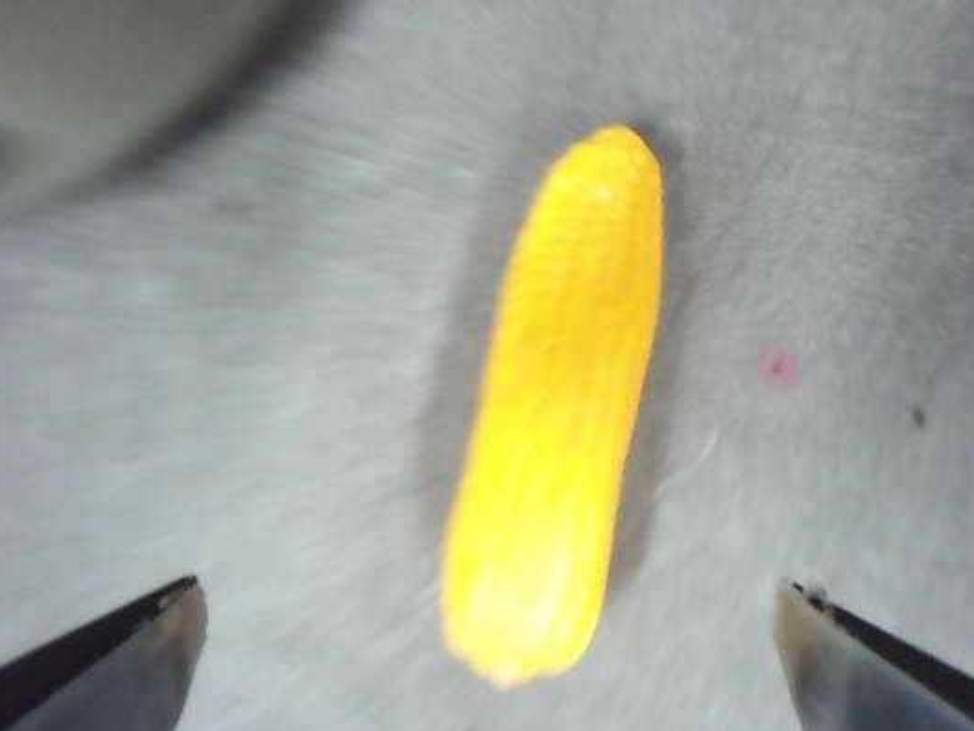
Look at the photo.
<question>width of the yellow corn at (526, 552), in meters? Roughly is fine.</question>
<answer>Approximately 0.04 meters</answer>
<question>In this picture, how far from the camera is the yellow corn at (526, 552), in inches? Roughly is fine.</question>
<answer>Approximately 8 inches</answer>
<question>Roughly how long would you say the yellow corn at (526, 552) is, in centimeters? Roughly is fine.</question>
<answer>Approximately 14 centimeters</answer>
